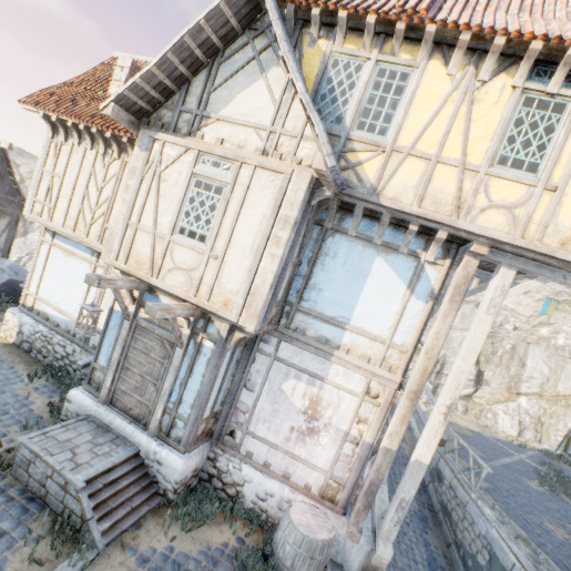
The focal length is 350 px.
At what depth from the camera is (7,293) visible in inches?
524

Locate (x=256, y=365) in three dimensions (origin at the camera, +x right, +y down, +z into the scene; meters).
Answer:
(-0.65, 1.77, 7.71)

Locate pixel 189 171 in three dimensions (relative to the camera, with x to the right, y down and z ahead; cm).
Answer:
(-196, -229, 711)

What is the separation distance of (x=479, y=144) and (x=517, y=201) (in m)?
1.14

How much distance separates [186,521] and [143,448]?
1643 mm

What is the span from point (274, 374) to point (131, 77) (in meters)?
9.36

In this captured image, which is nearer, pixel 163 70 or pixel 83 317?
pixel 83 317

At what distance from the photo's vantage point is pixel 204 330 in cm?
703

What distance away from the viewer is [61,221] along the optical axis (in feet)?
32.0

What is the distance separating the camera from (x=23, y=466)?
599 centimetres

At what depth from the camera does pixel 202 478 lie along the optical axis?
7.71 metres

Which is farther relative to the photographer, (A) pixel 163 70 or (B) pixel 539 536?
(B) pixel 539 536

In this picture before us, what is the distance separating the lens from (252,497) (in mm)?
7438

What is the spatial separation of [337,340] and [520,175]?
13.8 feet

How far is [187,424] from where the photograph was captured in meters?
7.03

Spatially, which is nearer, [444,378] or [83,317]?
[83,317]

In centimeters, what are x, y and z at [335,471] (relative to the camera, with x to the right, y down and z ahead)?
(101, 386, 727)

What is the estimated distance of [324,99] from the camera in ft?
22.8

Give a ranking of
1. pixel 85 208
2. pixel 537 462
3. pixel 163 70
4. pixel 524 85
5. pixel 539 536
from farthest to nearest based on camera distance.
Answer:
1. pixel 537 462
2. pixel 539 536
3. pixel 85 208
4. pixel 163 70
5. pixel 524 85

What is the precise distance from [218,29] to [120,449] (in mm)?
8405

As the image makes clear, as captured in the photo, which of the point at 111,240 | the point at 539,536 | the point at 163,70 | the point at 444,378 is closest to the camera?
the point at 163,70

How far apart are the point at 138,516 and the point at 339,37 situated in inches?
376

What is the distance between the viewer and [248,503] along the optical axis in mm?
7443
